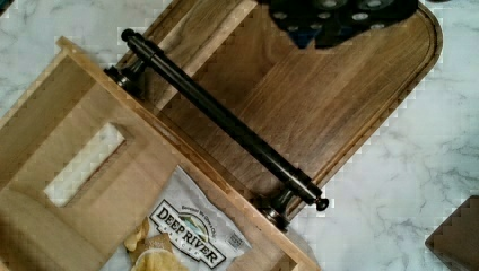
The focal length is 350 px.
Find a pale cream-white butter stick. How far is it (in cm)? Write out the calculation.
Position in the image: (60, 191)
Edges: (51, 200), (118, 128)
Apparent size = sqrt((118 - 51)**2 + (200 - 128)**2) = 98 px
True size ~ 11.9 cm
Depth = focal length * true size / apparent size = 350 * 11.9 / 98 = 42.5 cm
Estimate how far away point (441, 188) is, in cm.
43.5
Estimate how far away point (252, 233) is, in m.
0.425
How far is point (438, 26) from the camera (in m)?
0.433
